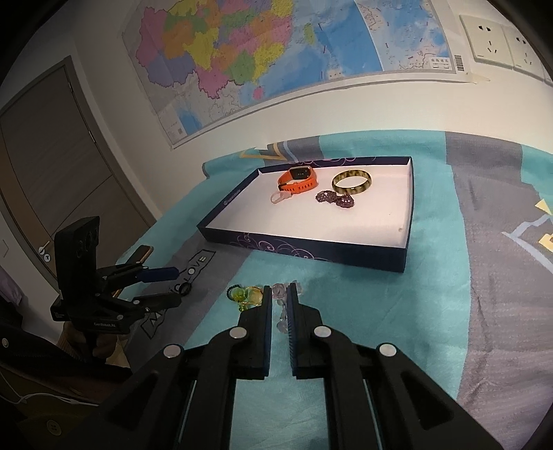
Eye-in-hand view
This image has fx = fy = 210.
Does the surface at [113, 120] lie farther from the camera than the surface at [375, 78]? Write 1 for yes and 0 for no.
1
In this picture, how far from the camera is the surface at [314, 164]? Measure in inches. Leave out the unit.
13.7
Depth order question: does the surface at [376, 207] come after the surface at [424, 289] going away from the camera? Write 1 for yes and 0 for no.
1
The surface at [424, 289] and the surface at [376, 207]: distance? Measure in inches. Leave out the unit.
5.1
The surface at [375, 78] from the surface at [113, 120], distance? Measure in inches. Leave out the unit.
53.9
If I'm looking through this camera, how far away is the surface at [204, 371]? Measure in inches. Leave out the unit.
2.2
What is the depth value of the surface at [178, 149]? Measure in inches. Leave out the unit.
28.0
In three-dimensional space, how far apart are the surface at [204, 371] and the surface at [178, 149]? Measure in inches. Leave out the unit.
33.4
